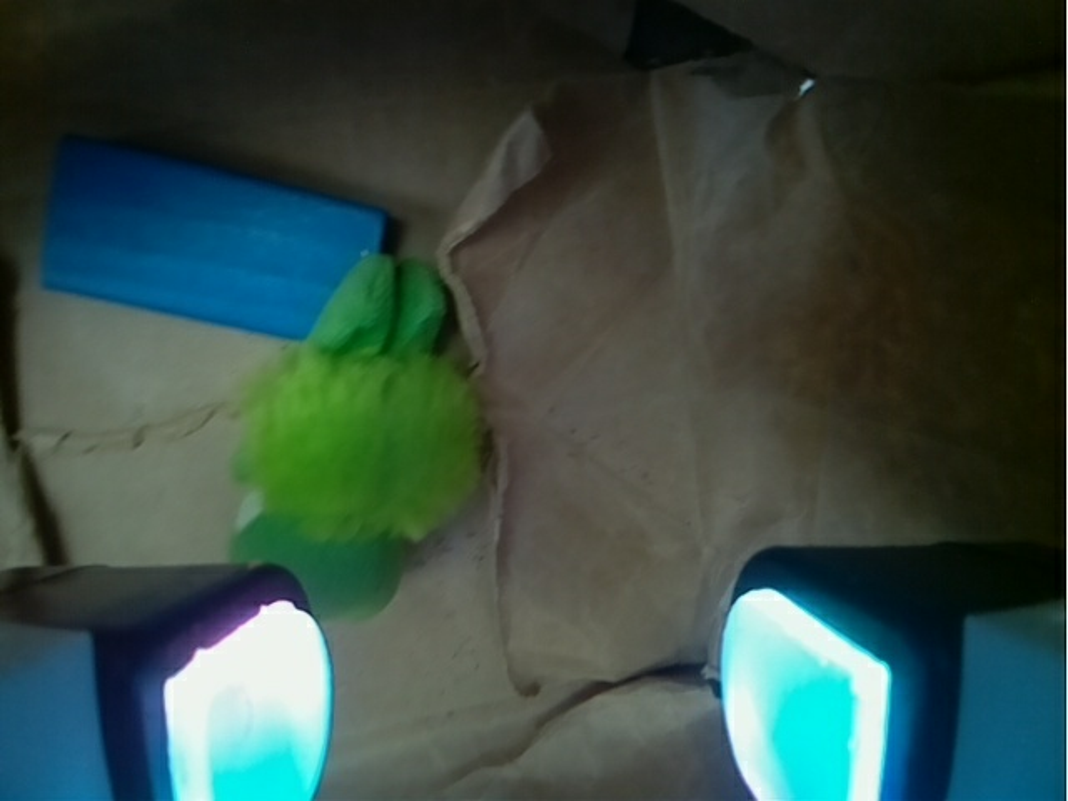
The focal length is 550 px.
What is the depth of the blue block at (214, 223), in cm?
10.0
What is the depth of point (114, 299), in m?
0.097
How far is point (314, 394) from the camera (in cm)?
9.1
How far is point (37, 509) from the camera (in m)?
0.113
